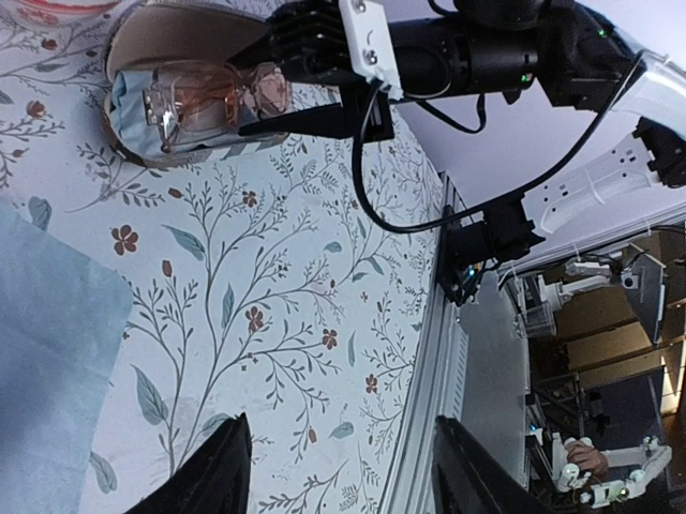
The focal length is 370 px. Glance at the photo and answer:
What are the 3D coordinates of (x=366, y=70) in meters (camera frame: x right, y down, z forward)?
(0.011, -0.074, 0.136)

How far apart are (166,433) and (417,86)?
0.790 feet

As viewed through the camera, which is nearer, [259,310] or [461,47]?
[461,47]

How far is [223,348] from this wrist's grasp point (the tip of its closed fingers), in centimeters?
12.9

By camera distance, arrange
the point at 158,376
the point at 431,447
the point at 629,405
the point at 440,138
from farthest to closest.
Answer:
the point at 629,405 > the point at 440,138 > the point at 431,447 > the point at 158,376

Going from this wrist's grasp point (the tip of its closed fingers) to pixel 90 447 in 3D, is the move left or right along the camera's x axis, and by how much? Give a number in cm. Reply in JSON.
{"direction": "left", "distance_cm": 11.3}

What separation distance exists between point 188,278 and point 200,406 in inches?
2.87

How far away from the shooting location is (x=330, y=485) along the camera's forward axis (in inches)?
8.91

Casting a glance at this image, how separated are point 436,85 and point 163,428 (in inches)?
9.72

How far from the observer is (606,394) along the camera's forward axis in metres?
2.713

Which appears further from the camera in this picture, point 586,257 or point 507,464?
point 586,257

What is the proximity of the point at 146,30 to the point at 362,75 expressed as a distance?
0.136 meters

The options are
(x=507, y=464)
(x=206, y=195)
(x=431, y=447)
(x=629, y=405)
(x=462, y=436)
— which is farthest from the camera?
(x=629, y=405)

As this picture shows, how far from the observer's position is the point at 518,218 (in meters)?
0.469

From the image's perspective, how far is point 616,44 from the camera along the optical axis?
174mm

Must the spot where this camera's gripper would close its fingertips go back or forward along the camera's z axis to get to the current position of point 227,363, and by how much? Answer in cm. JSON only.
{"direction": "forward", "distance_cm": 10.8}

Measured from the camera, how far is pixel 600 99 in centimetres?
19.1

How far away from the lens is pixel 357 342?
30.7 cm

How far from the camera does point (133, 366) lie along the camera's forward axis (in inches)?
6.12

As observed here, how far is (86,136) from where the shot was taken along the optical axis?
166 millimetres

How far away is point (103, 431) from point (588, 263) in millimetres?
912

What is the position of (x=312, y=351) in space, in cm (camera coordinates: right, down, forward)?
(-2.0, 7.3, 26.0)

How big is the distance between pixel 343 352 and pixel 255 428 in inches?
4.19

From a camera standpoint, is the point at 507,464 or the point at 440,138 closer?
the point at 507,464

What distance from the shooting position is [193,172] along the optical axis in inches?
8.82

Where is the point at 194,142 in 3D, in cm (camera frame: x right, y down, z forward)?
(-8.2, -6.1, 18.9)

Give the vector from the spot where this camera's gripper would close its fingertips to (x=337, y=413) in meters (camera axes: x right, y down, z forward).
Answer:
(-0.002, 0.071, 0.165)
